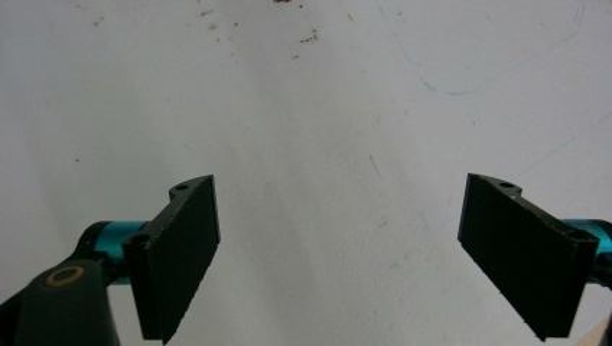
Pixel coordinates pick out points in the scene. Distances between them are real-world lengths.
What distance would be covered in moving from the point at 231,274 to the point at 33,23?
190 mm

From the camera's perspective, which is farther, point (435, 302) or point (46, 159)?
point (435, 302)

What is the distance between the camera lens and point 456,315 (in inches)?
8.25

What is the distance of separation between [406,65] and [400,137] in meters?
0.054

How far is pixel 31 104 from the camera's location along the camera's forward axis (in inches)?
7.04

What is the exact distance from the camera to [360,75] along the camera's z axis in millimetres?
219

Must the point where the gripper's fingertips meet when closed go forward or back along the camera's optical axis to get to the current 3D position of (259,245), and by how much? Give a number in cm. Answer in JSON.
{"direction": "forward", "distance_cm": 7.9}

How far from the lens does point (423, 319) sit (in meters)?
0.205

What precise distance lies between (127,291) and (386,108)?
197 mm

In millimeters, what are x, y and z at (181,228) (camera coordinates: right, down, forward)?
(-31, 14, 78)

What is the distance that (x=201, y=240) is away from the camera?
0.092 m

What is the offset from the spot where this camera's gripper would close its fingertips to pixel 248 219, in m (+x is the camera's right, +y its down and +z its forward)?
(-0.043, 0.022, 0.080)

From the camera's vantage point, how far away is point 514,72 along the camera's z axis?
0.798 feet

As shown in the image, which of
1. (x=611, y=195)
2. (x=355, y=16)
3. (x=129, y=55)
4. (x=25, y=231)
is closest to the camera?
(x=25, y=231)

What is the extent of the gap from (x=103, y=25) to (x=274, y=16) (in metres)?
0.107

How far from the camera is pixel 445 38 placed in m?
0.235

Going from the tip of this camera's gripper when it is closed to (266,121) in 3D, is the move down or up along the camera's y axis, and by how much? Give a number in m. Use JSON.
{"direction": "up", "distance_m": 0.039}

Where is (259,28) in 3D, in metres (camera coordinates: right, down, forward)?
(-0.031, -0.097, 0.210)

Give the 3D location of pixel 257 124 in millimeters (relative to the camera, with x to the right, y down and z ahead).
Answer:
(-31, -31, 201)

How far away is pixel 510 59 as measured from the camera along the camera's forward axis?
24.4 cm

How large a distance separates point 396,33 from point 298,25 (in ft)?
0.238

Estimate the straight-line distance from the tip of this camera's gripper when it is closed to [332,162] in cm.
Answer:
9.6

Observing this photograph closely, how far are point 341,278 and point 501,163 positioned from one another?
0.147 metres

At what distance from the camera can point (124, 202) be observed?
0.593ft

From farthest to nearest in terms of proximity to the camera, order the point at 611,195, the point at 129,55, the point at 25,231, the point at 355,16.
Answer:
the point at 611,195
the point at 355,16
the point at 129,55
the point at 25,231

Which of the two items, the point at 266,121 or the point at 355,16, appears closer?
the point at 266,121

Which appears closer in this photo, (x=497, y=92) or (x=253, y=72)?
(x=253, y=72)
